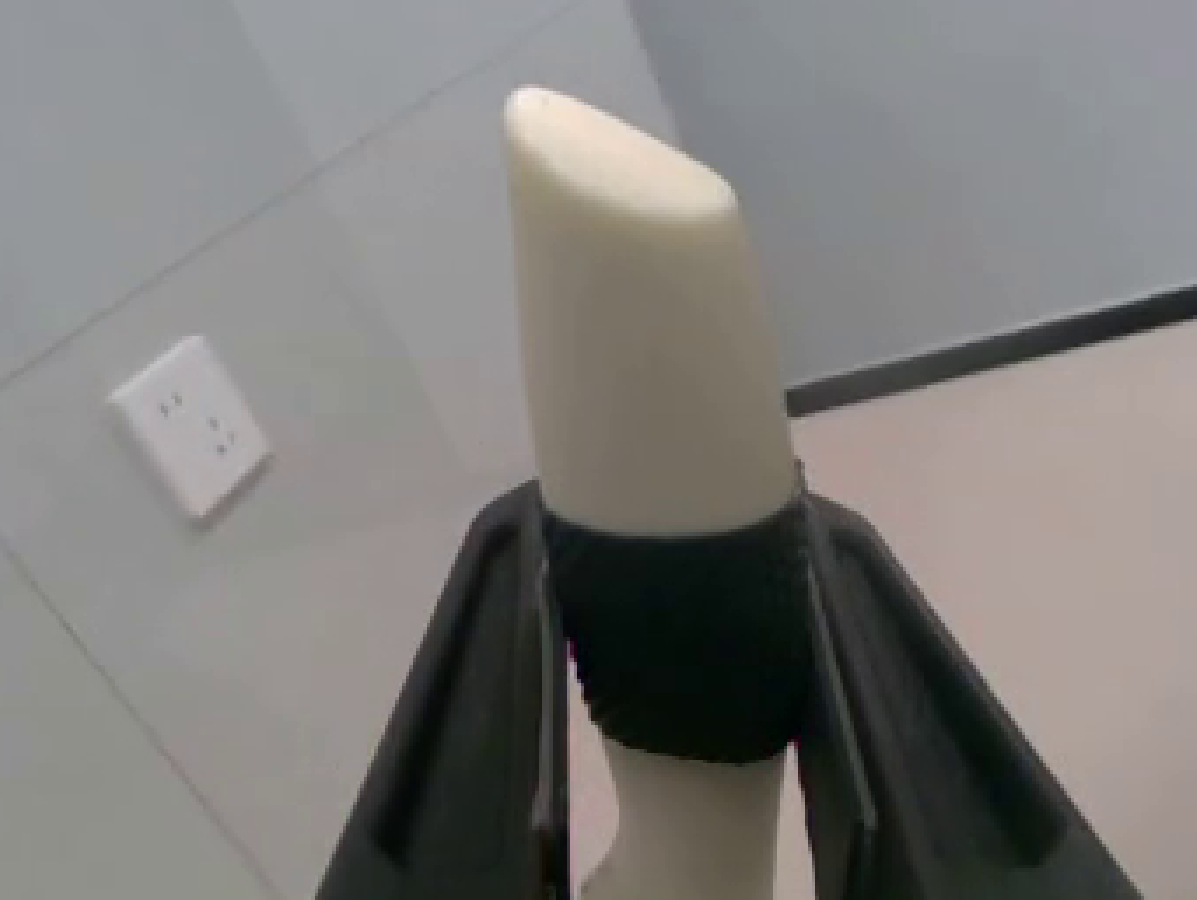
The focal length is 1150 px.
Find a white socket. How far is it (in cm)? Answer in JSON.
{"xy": [190, 428], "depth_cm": 65.9}
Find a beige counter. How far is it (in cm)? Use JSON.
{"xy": [1153, 537], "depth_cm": 75.5}
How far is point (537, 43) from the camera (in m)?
1.16
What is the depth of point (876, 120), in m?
2.06
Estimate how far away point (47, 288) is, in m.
0.58
